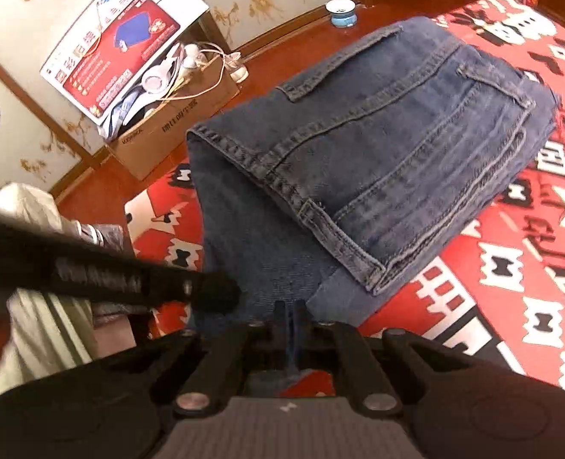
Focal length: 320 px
Pixel column 516, row 442 appears at a camera distance of three centimetres.
Pixel column 138, row 295 appears at a camera distance of thirteen centimetres.
Pixel column 220, row 205 appears at a camera distance of twenty-one centimetres.
Pixel column 540, row 301 appears at a camera distance of fifteen centimetres.
